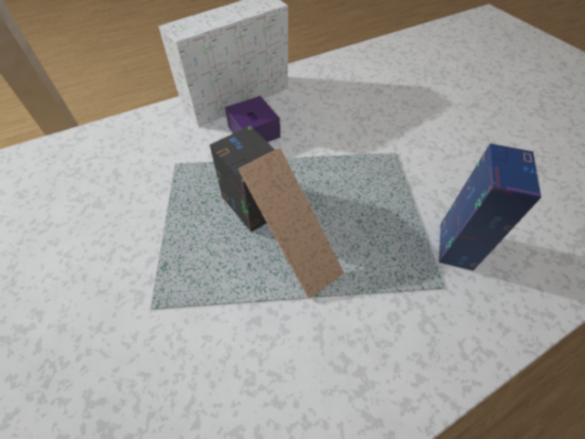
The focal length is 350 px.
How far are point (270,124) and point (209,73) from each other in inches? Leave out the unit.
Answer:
5.8
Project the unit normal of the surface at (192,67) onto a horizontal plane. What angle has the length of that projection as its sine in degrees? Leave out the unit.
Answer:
90
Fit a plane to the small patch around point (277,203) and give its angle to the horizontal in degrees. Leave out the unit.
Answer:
40
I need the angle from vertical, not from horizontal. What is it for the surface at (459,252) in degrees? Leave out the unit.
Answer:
0
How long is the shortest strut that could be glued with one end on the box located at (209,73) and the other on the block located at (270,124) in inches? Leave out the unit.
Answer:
1.3
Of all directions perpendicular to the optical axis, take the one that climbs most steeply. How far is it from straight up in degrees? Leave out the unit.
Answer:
54
